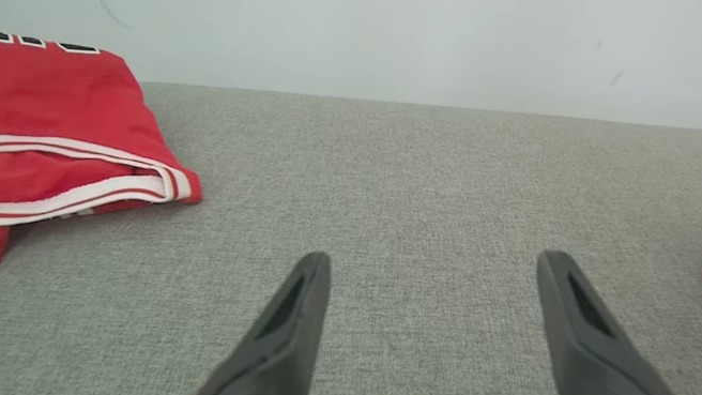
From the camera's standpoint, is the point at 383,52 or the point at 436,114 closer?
the point at 436,114

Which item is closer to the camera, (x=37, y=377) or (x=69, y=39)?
(x=37, y=377)

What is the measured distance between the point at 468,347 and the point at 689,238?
147 mm

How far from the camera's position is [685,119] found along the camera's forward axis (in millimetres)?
579

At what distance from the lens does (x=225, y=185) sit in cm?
28.7

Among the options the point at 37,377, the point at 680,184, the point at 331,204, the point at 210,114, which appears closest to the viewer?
the point at 37,377

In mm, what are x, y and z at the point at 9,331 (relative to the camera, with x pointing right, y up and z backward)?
(-126, -50, -208)

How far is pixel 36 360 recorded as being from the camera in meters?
0.20

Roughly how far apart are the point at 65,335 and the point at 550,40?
516mm

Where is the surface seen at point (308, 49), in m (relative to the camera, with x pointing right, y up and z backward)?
(-0.044, 0.155, -0.571)

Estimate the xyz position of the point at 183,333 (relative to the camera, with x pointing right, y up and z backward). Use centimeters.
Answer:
(-6.2, -5.1, -20.5)

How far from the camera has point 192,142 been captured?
1.097 feet

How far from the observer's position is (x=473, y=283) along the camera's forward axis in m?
0.22

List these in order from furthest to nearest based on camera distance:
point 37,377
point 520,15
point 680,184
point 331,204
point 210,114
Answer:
point 520,15
point 210,114
point 680,184
point 331,204
point 37,377

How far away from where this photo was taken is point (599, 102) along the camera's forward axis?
576 mm

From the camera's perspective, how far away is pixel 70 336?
0.673ft

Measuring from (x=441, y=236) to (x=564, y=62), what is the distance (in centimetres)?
39.9

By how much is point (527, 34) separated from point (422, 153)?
0.983 feet

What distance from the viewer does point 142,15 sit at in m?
0.57

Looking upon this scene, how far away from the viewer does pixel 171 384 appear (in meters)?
0.19

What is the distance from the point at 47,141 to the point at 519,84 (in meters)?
0.46

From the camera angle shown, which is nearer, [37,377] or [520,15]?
[37,377]

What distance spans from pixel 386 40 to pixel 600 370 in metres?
0.52
